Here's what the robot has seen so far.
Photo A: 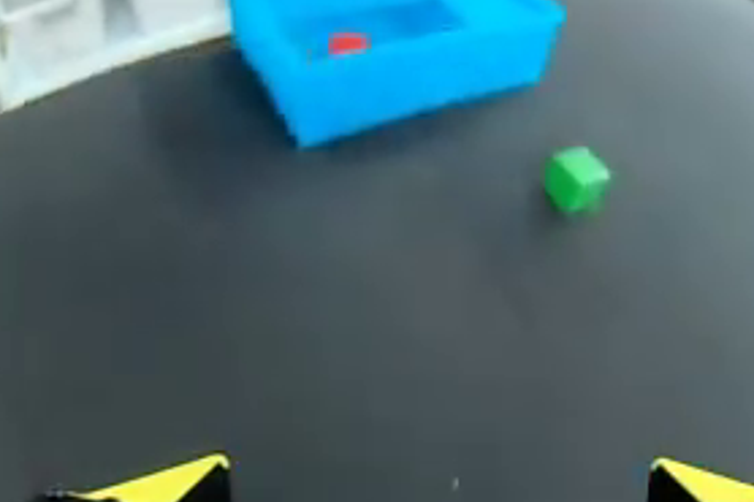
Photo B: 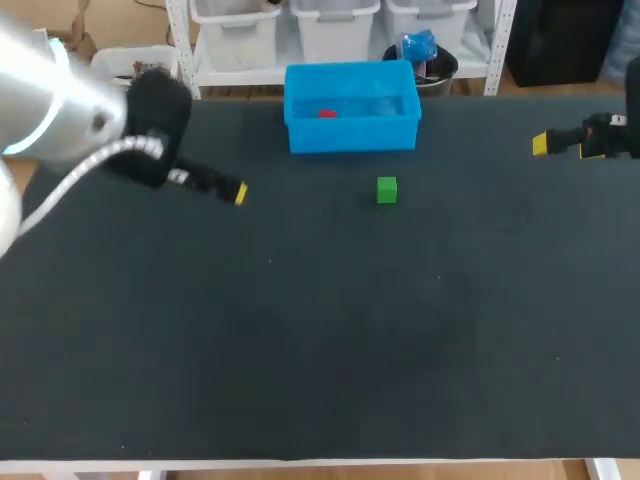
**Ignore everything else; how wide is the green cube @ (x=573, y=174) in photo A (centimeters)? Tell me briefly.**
4.8 centimeters

